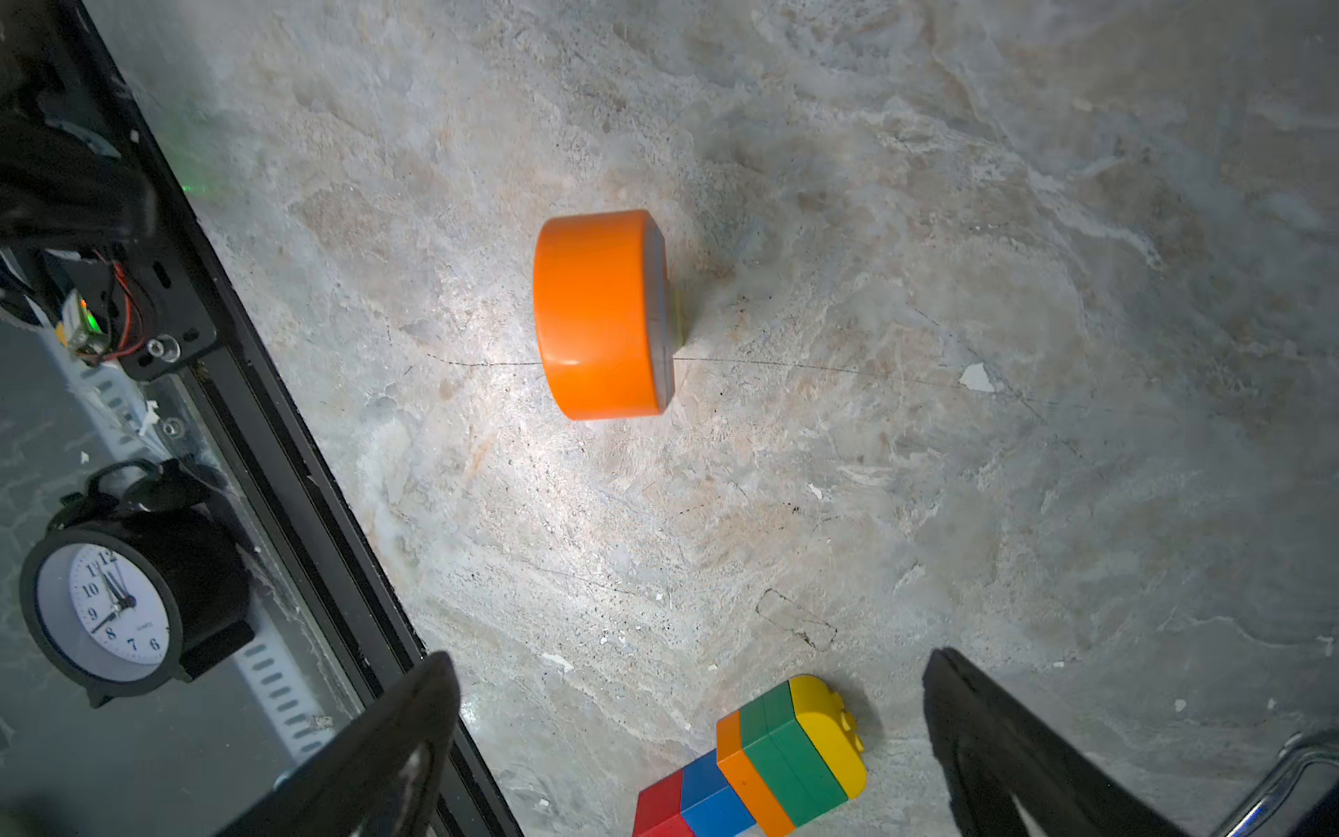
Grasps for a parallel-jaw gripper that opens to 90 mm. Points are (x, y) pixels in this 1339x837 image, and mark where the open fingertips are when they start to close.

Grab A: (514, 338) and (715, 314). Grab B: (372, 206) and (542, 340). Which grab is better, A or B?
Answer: A

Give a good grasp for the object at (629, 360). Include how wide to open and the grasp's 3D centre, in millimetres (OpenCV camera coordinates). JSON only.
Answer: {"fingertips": [[602, 177], [619, 451]], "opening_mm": 85, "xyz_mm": [-24, -29, 159]}

